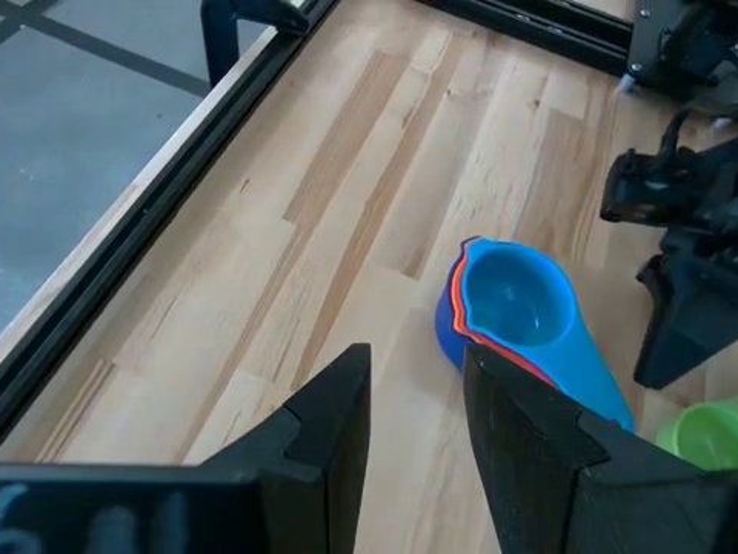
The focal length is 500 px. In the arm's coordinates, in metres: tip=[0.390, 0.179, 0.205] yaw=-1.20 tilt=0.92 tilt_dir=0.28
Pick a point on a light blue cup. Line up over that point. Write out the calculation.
Light blue cup: at (517, 290)
Going straight down, the gripper lands at: (355, 509)
Error right in the picture ≈ 0.100 m
Error up in the picture ≈ 0.127 m
Picture right, in the arm's axes = (cos(yaw), sin(yaw)) = (cos(-1.20), sin(-1.20)) = (0.362, -0.932)
Picture up, in the arm's axes = (-sin(yaw), cos(yaw)) = (0.932, 0.362)
Move = error right × picture right + error up × picture up = 0.100 × (0.362, -0.932) + 0.127 × (0.932, 0.362) = (0.155, -0.047) m
Goal = tip + move = (0.390, 0.179) + (0.155, -0.047) = (0.545, 0.132) m
Length of the move = √(0.155² + (-0.047)²) = 0.162 m
Lined up before moving (within 0.02 m)? 0.162 ≥ 0.02, so no
